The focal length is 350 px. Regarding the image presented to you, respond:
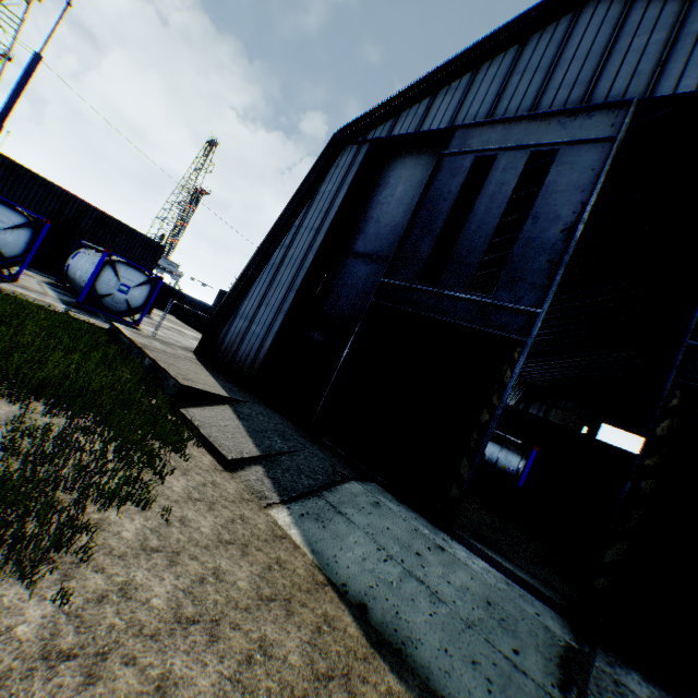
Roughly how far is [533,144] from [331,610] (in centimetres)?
1099

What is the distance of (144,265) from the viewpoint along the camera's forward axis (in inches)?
1224

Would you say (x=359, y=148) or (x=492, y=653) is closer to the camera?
(x=492, y=653)

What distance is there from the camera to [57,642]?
2582 millimetres

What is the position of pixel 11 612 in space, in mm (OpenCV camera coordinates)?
(-2550, 1990, 2637)

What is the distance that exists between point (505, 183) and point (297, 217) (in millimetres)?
8413

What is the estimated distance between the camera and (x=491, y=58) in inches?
442

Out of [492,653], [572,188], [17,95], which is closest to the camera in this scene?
[492,653]

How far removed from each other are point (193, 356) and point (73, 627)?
1261cm

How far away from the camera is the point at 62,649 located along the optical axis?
2.56 m

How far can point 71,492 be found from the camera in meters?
4.12

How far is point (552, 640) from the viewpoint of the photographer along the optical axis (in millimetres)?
4840

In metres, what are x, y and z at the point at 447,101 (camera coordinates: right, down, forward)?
(3.34, -8.35, 11.80)

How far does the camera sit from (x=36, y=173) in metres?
24.7

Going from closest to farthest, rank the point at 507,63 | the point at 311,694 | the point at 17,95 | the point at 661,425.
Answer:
the point at 311,694 < the point at 661,425 < the point at 507,63 < the point at 17,95

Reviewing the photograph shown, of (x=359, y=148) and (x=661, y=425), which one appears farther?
(x=359, y=148)

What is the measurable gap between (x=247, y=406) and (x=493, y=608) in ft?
24.7

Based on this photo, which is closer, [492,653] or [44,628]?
[44,628]

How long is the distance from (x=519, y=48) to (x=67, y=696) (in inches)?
629

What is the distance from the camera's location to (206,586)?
3.77 metres

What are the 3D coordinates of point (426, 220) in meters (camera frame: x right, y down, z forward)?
(2.32, -3.81, 10.38)

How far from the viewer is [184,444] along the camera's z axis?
6.63 metres

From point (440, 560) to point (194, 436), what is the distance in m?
5.38
